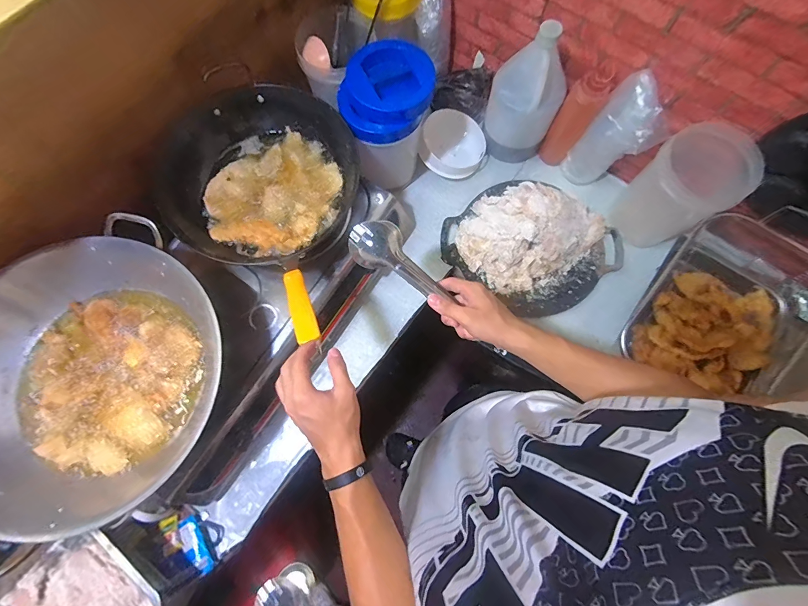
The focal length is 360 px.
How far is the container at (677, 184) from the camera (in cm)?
73.3
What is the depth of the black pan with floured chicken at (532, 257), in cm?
80.9
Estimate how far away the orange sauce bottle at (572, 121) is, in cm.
77.4
